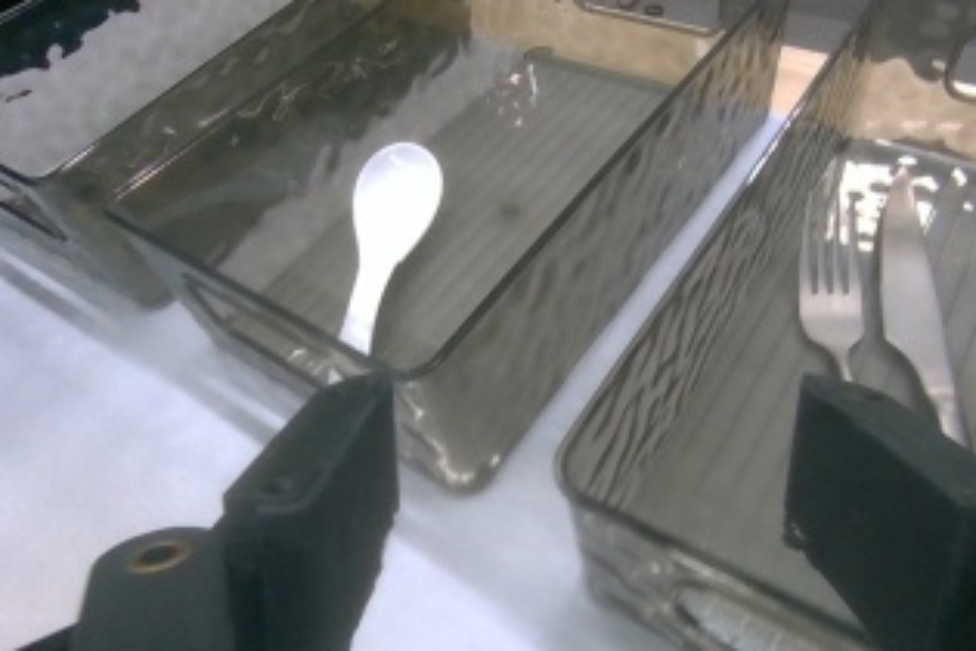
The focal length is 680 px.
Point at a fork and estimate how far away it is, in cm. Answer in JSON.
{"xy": [825, 296], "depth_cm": 27.0}
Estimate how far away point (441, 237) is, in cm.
31.5
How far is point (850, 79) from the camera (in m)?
0.28
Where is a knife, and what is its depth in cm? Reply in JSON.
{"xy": [918, 296], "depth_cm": 26.3}
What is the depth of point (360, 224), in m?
0.30
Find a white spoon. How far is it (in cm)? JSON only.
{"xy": [388, 218], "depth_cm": 30.3}
